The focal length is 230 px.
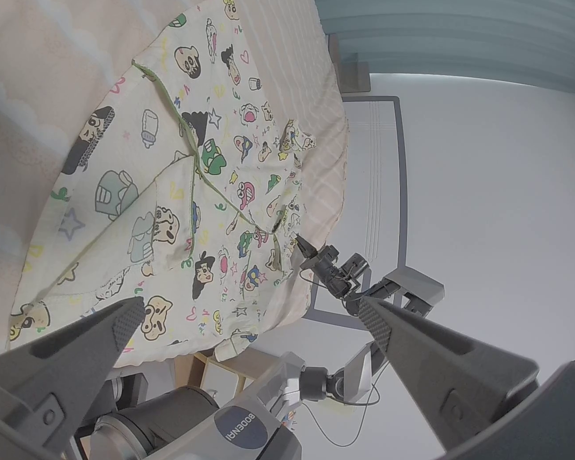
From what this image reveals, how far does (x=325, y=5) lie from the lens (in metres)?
1.033

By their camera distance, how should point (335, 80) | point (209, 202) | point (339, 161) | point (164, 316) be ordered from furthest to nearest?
1. point (335, 80)
2. point (339, 161)
3. point (209, 202)
4. point (164, 316)

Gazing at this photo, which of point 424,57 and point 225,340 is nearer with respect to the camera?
point 225,340

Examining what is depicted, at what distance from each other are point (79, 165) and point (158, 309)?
0.549 feet

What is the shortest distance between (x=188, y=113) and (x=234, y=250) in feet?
0.744

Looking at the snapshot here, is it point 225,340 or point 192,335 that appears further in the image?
point 225,340

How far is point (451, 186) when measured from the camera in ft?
3.828

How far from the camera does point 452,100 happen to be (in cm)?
128.6

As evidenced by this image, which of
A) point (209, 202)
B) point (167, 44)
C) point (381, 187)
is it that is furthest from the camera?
point (381, 187)

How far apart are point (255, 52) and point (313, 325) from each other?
3.734 ft

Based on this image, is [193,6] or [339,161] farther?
[339,161]

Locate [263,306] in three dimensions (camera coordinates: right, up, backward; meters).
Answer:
(-0.046, -0.157, -0.464)

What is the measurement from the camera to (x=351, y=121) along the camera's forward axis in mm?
1416

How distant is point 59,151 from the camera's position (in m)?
0.104

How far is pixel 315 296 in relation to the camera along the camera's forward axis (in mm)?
1178

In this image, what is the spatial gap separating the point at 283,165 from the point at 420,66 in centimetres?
172.4

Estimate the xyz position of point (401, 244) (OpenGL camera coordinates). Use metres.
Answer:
(0.593, -0.086, -1.155)

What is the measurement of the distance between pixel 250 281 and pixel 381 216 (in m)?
0.971

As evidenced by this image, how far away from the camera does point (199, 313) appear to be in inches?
11.44

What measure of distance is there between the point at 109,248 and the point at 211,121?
194mm

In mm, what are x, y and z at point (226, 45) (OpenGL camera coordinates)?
(-80, 261, -250)

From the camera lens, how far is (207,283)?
305mm

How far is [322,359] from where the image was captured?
1.072 metres
